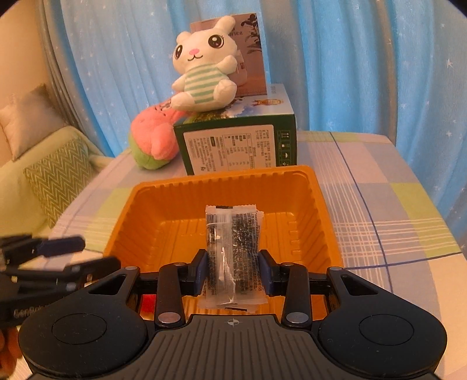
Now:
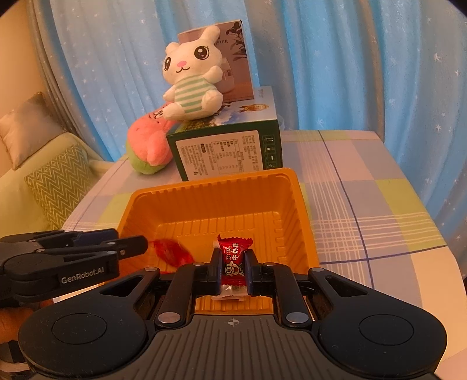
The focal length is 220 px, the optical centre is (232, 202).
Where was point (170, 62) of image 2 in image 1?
[181, 50]
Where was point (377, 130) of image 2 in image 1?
[388, 134]
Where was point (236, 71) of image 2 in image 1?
[249, 64]
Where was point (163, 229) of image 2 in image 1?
[166, 226]
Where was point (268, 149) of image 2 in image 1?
[283, 146]
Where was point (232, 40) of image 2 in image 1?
[247, 32]
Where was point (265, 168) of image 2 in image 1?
[279, 166]
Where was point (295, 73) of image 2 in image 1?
[308, 72]
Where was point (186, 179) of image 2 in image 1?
[192, 174]
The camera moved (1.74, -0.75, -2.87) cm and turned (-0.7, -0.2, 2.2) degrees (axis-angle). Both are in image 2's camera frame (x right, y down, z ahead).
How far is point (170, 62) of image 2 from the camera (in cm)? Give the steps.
Same point in image 1: (181, 50)
Lens distortion: too large to triangulate
Depth ≈ 33.7 cm
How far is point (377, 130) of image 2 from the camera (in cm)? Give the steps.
Same point in image 1: (388, 134)
Lens distortion: too large to triangulate
Depth ≈ 49.0 cm
